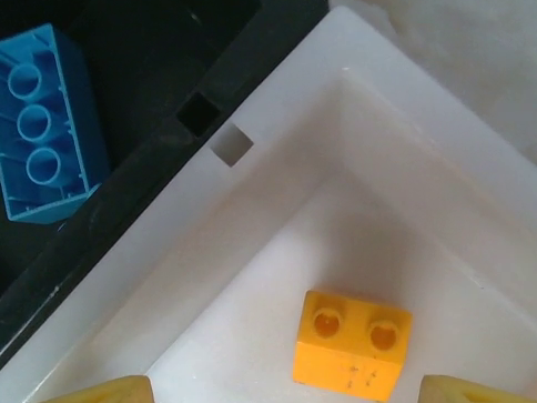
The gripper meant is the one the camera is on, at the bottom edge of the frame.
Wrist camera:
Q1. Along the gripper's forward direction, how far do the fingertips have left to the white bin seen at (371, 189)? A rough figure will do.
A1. 8 cm

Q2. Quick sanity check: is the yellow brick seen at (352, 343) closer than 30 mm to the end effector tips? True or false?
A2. false

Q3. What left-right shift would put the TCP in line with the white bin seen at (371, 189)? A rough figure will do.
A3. right: 3 cm

